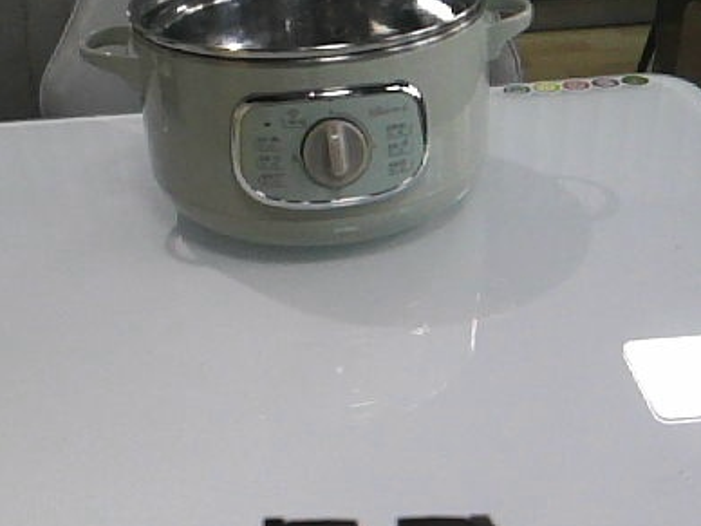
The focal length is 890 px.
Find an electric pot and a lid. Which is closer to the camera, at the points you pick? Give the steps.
Electric pot: pixel (311, 84), depth: about 52.3 cm
Lid: pixel (439, 2), depth: about 59.1 cm
Depths: 52.3 < 59.1
Closer: electric pot
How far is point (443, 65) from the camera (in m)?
0.553
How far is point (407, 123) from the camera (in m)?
0.545
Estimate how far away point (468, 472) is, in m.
0.429
